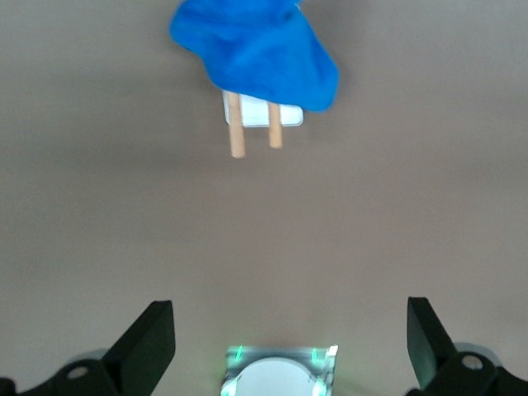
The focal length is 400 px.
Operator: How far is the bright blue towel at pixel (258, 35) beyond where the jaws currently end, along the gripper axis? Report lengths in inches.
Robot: 9.5 inches
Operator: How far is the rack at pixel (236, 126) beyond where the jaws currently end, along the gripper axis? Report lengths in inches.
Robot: 10.6 inches
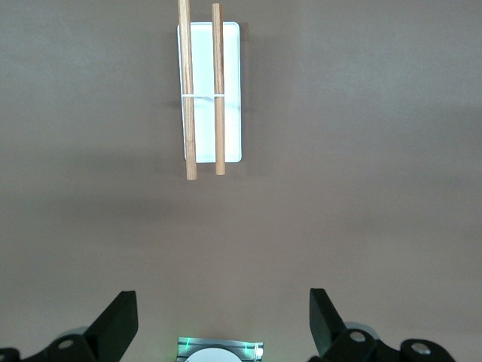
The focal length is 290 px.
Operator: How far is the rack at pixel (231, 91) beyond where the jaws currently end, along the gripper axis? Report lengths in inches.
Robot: 14.4 inches
